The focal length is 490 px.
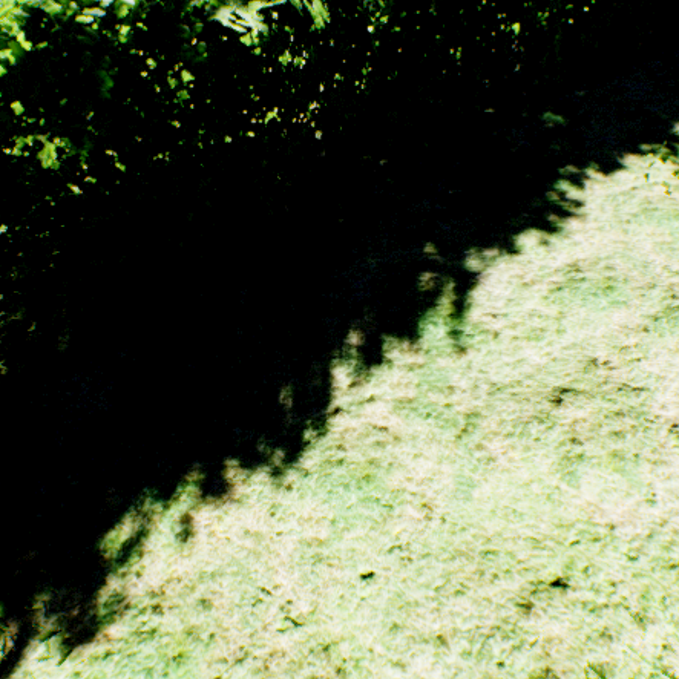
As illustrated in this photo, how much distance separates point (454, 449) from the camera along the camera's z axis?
356 cm

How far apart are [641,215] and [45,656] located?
5784 millimetres

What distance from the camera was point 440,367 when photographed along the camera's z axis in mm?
3946

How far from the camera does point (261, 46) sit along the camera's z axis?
17.2ft

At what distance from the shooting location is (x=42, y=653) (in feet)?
9.08

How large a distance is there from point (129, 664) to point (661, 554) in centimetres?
302

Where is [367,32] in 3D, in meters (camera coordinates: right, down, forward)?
(0.24, -2.78, 4.18)

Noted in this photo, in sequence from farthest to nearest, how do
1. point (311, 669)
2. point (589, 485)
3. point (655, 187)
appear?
point (655, 187) > point (589, 485) > point (311, 669)

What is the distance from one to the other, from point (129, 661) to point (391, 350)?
2.58 m

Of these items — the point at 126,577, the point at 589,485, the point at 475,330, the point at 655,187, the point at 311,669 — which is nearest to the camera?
the point at 311,669

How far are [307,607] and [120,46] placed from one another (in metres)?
3.82

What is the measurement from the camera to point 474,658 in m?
2.79

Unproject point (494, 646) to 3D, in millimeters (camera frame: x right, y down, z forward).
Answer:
(792, 1581, 2831)

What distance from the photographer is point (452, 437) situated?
11.9 feet

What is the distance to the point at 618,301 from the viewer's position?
4137mm

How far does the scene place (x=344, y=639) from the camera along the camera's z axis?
280cm

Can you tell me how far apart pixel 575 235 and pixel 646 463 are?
2190 millimetres

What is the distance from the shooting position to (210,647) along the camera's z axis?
2.77 metres

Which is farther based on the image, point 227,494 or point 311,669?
point 227,494

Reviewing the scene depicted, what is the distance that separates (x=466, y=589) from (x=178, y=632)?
162cm

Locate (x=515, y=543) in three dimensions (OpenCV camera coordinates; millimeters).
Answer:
(1029, 1186, 3157)

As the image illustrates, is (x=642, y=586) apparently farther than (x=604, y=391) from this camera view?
No

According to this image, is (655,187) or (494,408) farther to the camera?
(655,187)
